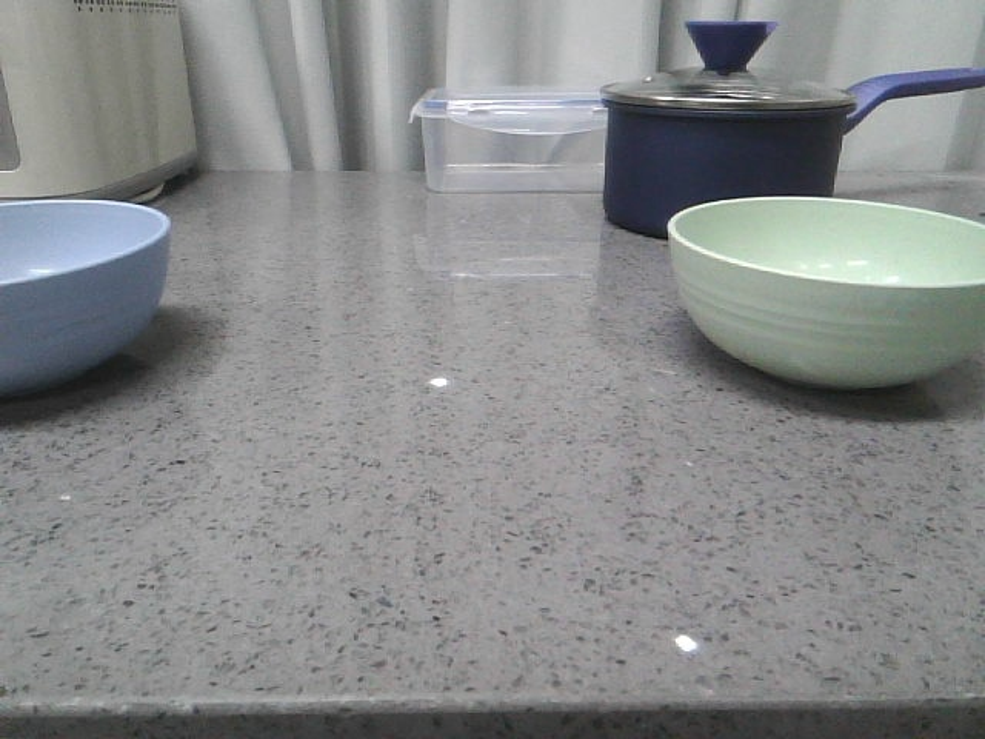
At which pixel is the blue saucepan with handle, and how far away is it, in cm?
(704, 133), 47.3 cm
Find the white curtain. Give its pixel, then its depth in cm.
(283, 85), 78.9 cm
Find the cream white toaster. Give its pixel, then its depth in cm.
(100, 93), 52.2 cm
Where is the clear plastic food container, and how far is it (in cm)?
(527, 140), 81.6 cm
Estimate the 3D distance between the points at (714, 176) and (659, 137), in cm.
4.4
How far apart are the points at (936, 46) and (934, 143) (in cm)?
9.0
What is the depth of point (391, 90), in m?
0.744
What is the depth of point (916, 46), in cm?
73.4
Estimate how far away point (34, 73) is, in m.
0.479
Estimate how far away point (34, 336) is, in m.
0.264
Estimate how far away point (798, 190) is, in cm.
48.8
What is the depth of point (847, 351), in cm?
26.6
